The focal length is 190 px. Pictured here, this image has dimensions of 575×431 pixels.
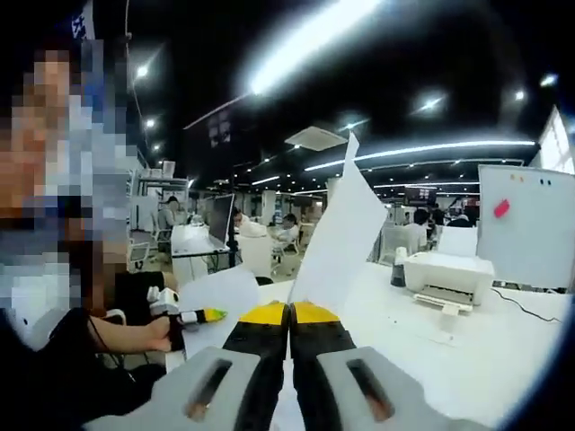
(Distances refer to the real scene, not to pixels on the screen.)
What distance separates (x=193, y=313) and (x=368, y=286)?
2.300 ft

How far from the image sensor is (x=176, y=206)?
10.758 ft

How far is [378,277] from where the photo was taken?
84.7 centimetres

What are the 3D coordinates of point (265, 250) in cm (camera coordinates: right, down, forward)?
(-27.0, 38.9, 220.1)

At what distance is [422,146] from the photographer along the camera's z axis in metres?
2.941

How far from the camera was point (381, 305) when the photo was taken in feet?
1.833

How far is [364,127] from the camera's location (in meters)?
2.862

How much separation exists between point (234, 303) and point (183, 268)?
158.5 centimetres

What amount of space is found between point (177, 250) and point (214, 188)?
412.7 centimetres

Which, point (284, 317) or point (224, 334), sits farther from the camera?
point (224, 334)

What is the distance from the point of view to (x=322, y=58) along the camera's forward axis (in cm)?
148.3

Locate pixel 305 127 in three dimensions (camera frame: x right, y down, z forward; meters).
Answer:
(0.288, -1.484, 2.864)

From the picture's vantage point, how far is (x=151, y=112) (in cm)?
221.3

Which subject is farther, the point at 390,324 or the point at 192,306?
the point at 390,324

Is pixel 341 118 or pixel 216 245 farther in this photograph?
pixel 341 118

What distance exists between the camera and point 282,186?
513.2cm

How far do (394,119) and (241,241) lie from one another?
297.3 cm

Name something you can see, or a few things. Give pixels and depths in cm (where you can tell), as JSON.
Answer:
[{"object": "printer", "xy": [446, 275], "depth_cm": 50.6}, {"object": "whiteboard", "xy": [526, 224]}]
